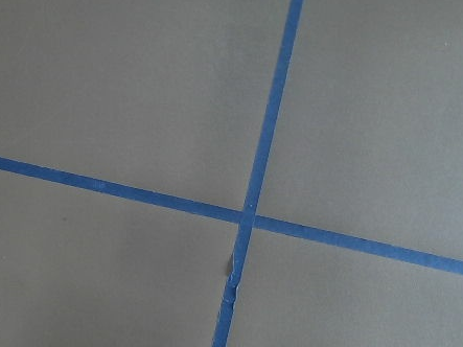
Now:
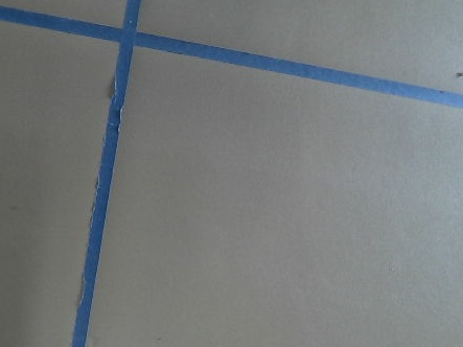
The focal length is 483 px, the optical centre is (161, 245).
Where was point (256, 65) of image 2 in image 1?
[374, 251]
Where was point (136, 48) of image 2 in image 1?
[255, 230]
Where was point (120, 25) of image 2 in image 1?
[241, 208]
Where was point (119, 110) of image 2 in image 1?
[235, 287]
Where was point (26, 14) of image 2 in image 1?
[155, 195]
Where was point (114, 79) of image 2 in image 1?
[232, 258]
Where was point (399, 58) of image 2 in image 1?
out of view
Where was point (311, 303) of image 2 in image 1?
out of view
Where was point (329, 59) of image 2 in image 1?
[451, 249]
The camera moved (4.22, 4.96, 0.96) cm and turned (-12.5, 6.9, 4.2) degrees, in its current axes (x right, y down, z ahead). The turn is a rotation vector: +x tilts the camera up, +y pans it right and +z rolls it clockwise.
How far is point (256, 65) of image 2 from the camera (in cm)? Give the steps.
In image 1: (374, 251)
Lens distortion: small
With the camera's turn undone = (374, 251) rotated by (12.5, -6.9, -4.2) degrees = (308, 133)
Parallax in y = 133 - 65 = 68 px
Pixels from centre = 133 - 245 = -112 px
Depth = (focal length * move down - pixels from centre * move ahead) / parallax = (483 * 4.96 - (-112) * 0.96) / 68 = (2395.68 - (-107.52)) / 68 = 2503.2 / 68 = 36.8 cm
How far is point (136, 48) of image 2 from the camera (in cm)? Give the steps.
In image 1: (255, 230)
Lens distortion: small
With the camera's turn undone = (255, 230) rotated by (12.5, -6.9, -4.2) degrees = (192, 118)
Parallax in y = 118 - 48 = 70 px
Pixels from centre = 118 - 245 = -127 px
Depth = (focal length * move down - pixels from centre * move ahead) / parallax = (483 * 4.96 - (-127) * 0.96) / 70 = (2395.68 - (-121.92)) / 70 = 2517.6 / 70 = 36.0 cm
